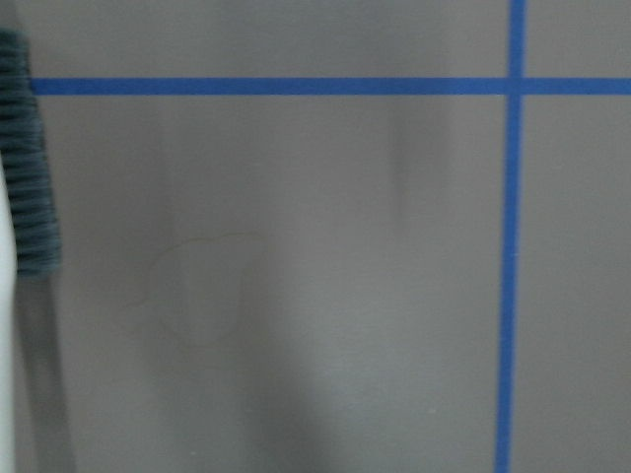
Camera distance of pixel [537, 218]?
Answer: Approximately 28.4 centimeters.
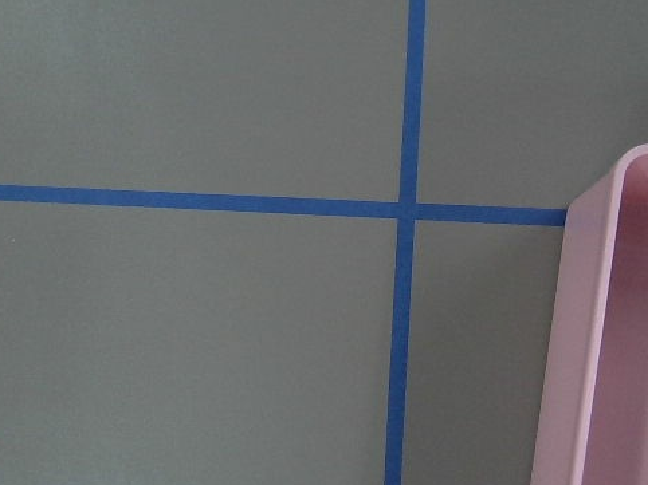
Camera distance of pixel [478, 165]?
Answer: Approximately 36.7 centimeters.
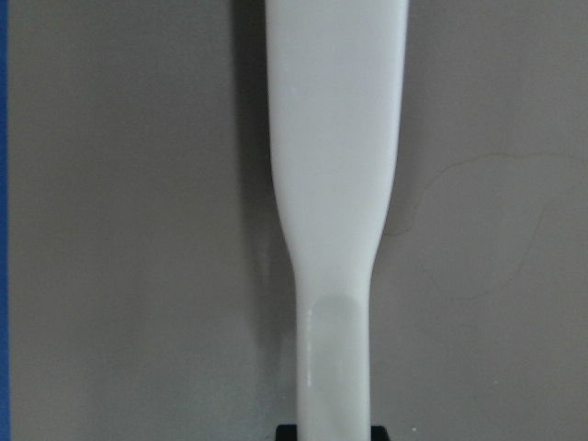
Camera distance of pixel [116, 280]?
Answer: Approximately 18.3 centimeters.
